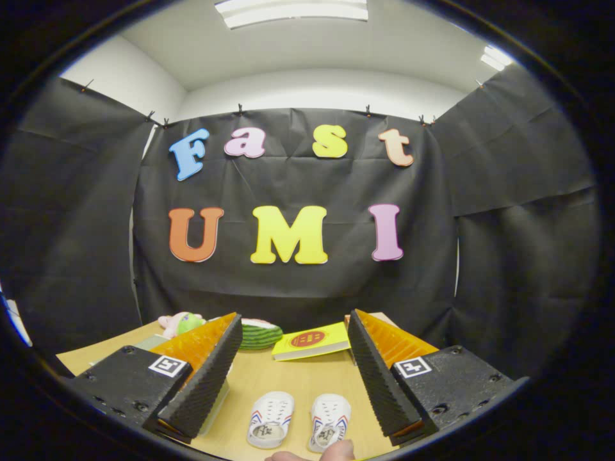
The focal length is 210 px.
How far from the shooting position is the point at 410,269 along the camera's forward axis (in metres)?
0.936

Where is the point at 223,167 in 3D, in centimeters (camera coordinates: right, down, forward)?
(-42.9, -37.8, 96.2)

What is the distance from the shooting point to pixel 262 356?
1.942 feet

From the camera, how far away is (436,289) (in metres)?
0.903

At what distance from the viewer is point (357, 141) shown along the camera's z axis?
100.5cm

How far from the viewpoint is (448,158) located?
91.2 centimetres

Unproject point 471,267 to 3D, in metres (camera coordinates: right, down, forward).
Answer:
(0.854, 0.212, 0.790)

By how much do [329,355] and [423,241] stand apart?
0.758m

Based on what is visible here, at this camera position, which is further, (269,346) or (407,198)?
(407,198)

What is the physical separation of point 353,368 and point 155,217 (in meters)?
1.187

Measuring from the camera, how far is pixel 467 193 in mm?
811

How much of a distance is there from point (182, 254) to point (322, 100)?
52.42 inches

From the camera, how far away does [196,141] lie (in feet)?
3.140

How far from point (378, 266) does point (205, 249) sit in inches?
32.87

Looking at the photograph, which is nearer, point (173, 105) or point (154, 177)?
point (154, 177)

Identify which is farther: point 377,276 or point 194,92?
point 194,92

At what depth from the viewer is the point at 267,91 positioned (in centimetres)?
109.6

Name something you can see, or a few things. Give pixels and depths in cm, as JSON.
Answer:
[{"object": "green striped plush", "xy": [260, 335], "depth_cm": 62.4}, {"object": "wooden table", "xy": [291, 377], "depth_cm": 46.4}, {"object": "yellow book", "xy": [309, 341], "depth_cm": 62.2}]
